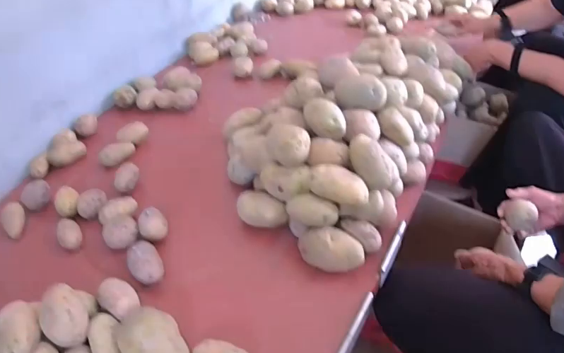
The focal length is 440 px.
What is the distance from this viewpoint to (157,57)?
3.617 ft

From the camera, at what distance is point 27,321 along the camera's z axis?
460 millimetres

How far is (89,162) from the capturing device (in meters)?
0.856

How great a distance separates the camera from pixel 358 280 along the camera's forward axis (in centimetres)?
57.9

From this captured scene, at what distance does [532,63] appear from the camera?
0.876 metres

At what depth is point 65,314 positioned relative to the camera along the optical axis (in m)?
0.469

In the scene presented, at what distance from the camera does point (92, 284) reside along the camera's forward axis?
1.977ft
